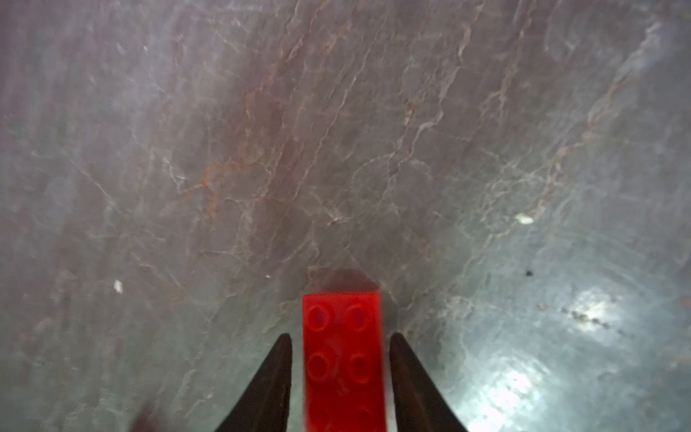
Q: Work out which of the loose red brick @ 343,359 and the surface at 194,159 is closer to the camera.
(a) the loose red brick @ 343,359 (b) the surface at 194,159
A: a
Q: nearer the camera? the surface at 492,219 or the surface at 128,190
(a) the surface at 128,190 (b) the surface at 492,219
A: b
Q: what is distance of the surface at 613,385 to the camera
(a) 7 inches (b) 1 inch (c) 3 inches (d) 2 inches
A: c
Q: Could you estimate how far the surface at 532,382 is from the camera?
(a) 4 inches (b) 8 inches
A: a
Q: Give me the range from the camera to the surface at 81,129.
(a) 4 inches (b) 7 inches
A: b
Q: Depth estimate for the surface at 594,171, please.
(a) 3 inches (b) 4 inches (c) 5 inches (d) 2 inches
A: b
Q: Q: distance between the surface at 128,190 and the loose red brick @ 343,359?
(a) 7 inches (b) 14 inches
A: a
